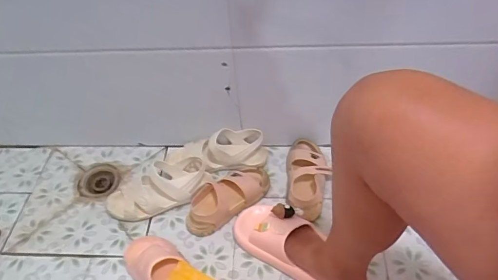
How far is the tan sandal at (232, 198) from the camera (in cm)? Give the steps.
Edges: (185, 227), (265, 170)
Real span ≈ 21.7 cm
Span in the image = √((265 − 185)² + (227 − 170)²) = 98 px
Focal length ≈ 390 px
Depth = focal length × real span ÷ span in the image = 390 × 21.7 ÷ 98 = 86.4 cm
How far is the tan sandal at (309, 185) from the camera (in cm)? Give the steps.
Edges: (307, 139), (307, 220)
Real span ≈ 18.5 cm
Span in the image = 220 − 139 = 81 px
Depth = focal length × real span ÷ span in the image = 390 × 18.5 ÷ 81 = 89.1 cm
